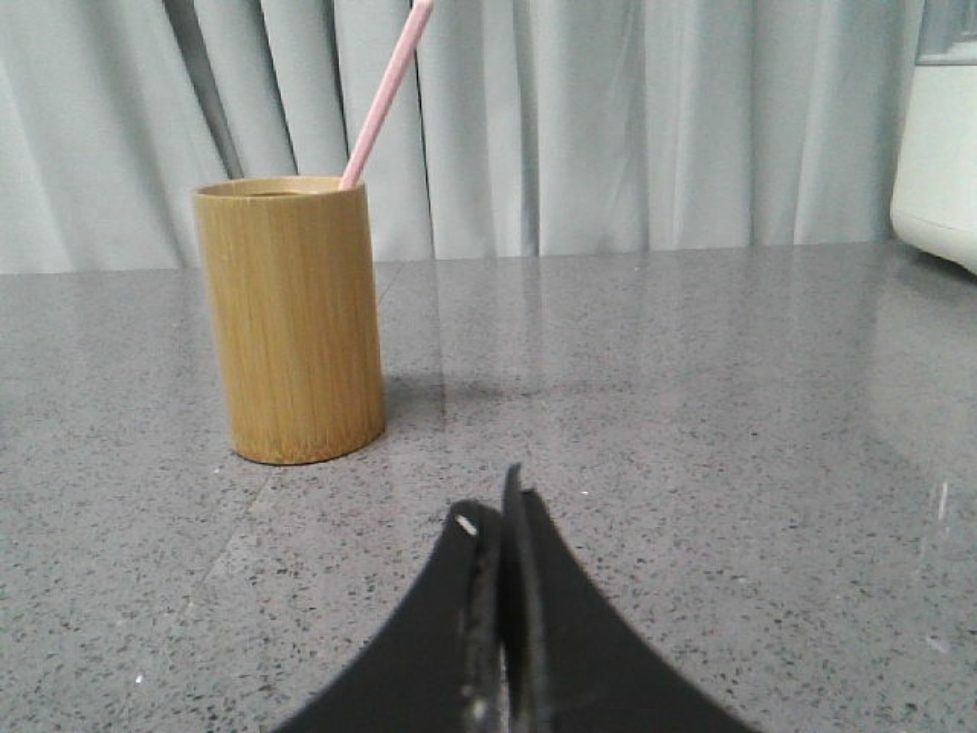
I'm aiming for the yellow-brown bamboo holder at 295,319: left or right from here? Left, as far as I can tell.
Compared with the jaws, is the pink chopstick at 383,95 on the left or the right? Pretty sure it's left.
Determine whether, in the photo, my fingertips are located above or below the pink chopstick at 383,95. In the photo, the fingertips are below the pink chopstick at 383,95.
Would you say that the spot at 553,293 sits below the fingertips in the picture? No.
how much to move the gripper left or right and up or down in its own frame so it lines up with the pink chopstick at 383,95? Shift 5 cm left and 6 cm up.
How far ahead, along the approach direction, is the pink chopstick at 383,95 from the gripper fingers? About 26 cm, forward only.
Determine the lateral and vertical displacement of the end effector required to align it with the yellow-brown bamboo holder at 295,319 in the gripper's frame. Shift 9 cm left and 4 cm down.
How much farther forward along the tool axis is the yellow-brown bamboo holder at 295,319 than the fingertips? 23 cm or so.
